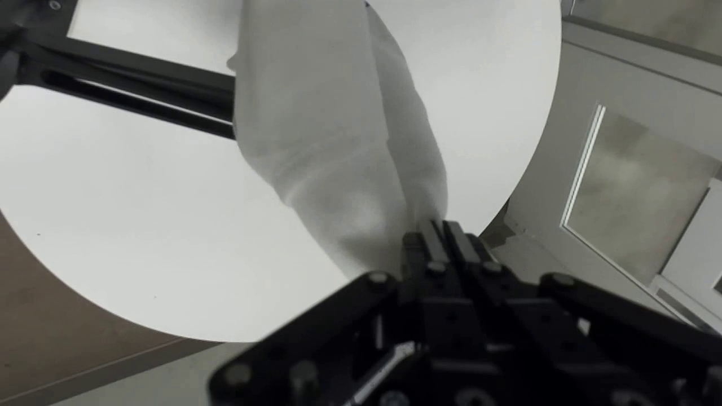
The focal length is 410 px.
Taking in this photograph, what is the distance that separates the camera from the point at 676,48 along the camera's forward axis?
1.306m

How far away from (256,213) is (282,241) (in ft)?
0.256

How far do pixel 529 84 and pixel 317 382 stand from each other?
0.749 meters

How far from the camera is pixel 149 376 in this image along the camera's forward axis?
1.837m

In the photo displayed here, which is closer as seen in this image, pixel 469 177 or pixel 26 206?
pixel 26 206

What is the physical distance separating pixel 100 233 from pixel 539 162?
1715 mm

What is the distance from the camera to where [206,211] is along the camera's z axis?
637mm

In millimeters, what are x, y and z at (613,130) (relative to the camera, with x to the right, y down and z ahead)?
(988, -289, 1625)

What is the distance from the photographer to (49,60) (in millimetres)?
279

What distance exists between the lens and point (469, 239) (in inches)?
6.02

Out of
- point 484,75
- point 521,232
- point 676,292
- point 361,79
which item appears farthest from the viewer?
point 521,232

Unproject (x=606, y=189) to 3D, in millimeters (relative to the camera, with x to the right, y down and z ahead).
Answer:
(1049, -61, 1777)

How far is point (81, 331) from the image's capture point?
5.526 ft

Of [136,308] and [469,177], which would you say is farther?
[469,177]

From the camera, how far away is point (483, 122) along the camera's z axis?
737mm

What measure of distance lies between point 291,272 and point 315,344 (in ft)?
2.299

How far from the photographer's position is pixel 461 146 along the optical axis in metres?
0.751
